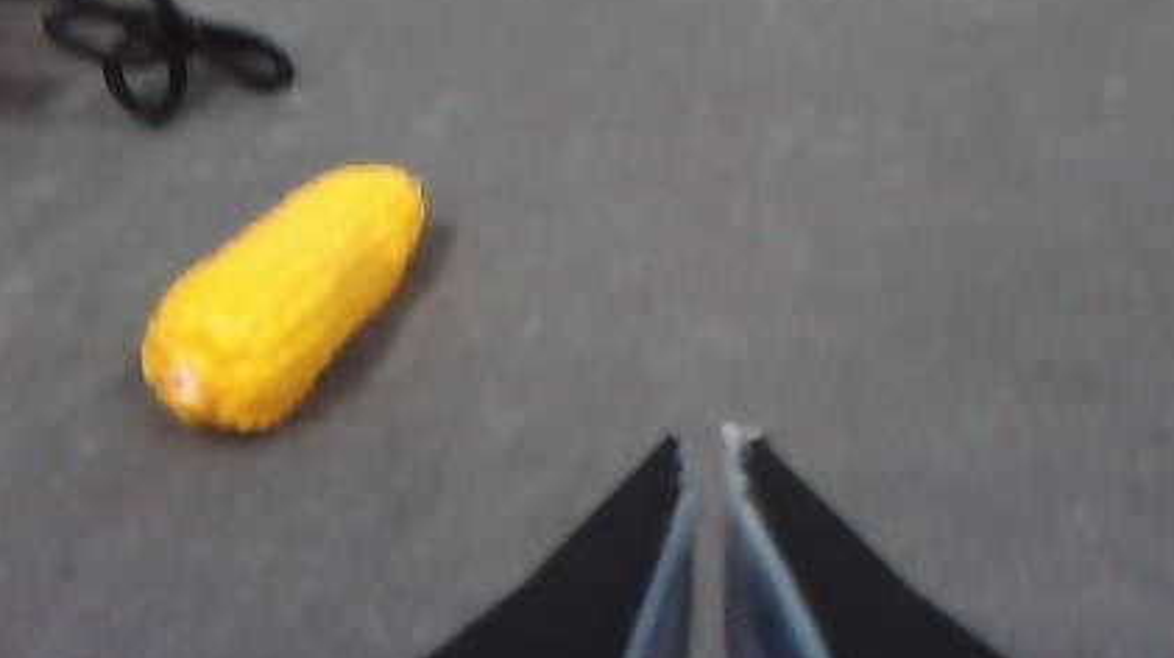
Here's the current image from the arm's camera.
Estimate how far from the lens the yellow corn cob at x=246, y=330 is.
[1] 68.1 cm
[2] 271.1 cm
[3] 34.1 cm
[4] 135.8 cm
3
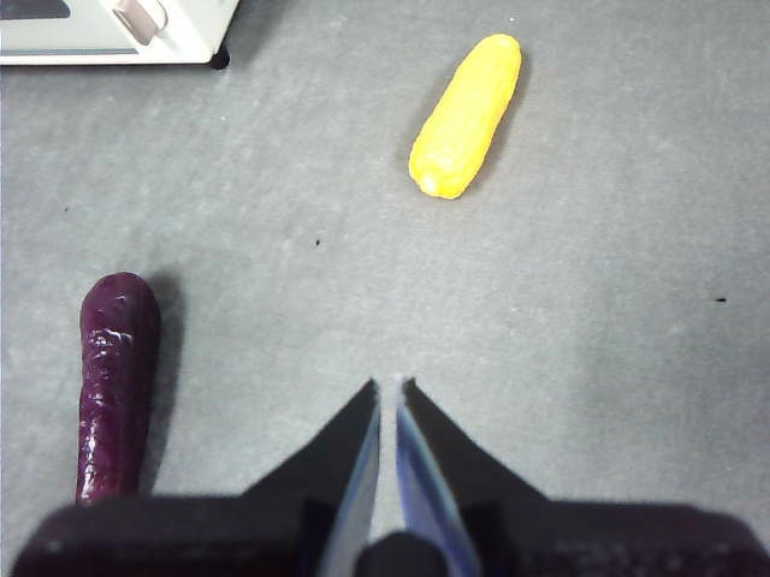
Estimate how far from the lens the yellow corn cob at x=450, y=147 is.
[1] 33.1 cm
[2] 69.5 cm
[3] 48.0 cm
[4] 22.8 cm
1
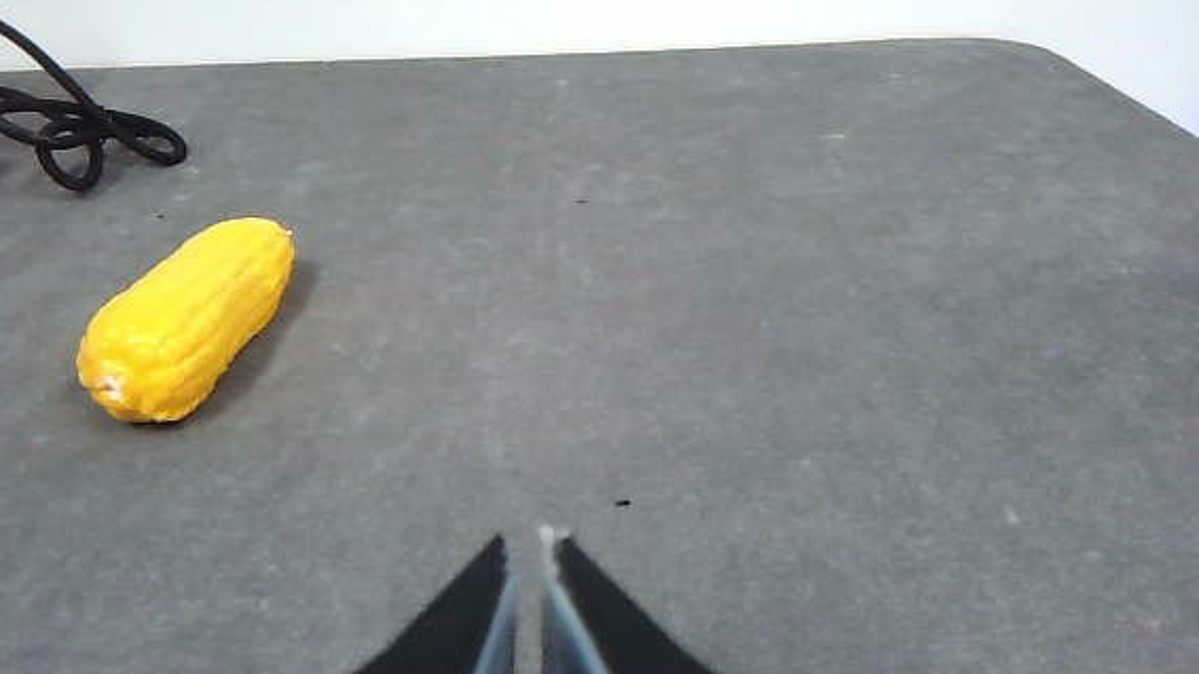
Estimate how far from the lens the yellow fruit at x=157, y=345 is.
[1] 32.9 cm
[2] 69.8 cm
1
